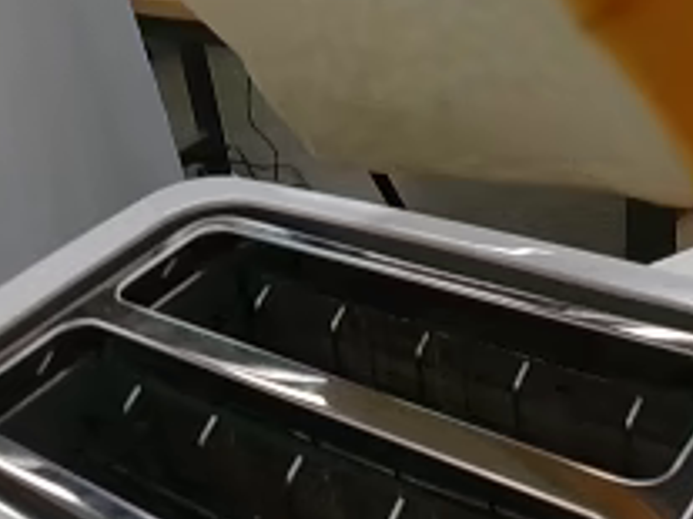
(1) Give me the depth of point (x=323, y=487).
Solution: 20.4 cm
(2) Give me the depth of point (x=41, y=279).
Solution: 25.6 cm
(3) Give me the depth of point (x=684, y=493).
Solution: 16.5 cm
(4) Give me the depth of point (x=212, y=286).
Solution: 26.2 cm
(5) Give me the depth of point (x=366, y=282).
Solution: 24.2 cm
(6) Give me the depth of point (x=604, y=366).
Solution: 20.9 cm
